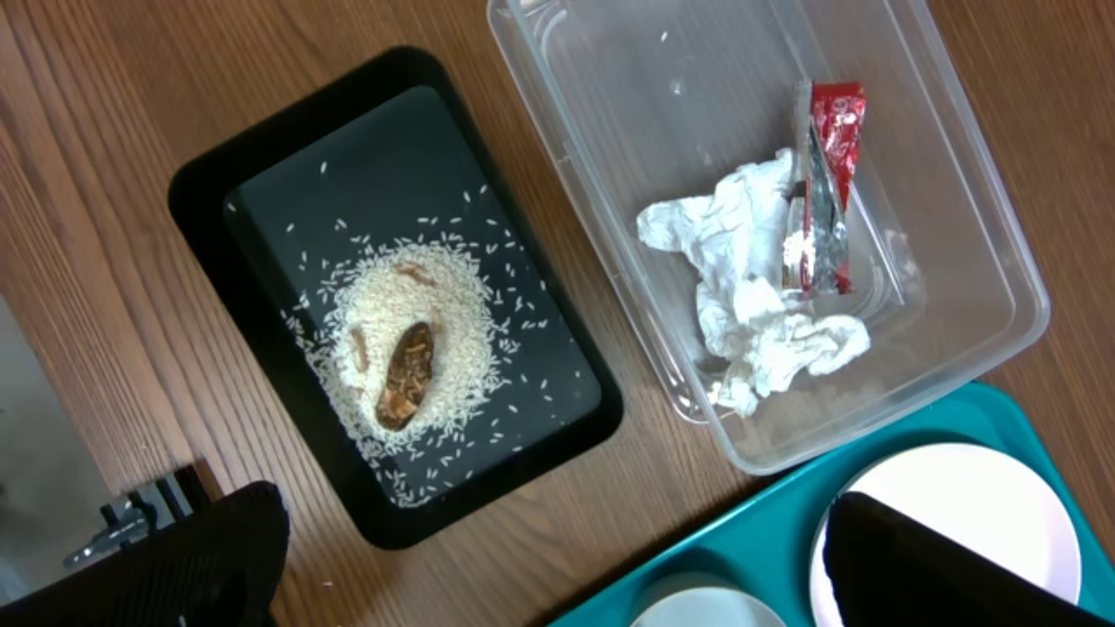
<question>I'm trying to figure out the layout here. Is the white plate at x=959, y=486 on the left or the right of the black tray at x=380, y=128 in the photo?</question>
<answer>Right.</answer>
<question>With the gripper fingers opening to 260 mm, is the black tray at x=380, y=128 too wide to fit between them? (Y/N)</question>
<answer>N.</answer>
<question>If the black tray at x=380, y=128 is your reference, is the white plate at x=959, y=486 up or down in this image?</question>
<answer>Down.</answer>
